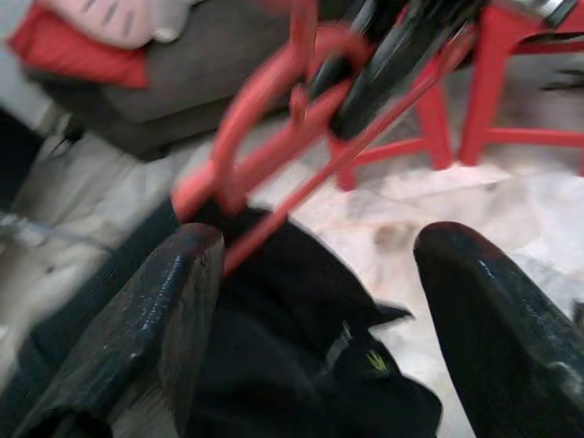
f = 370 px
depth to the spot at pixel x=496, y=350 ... 6.4 cm
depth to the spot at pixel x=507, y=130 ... 89.6 cm
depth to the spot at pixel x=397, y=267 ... 93.4 cm
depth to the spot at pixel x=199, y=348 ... 7.7 cm
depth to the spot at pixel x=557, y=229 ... 85.3 cm
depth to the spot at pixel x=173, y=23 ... 103.2 cm
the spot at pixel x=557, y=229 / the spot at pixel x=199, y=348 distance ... 99.7 cm
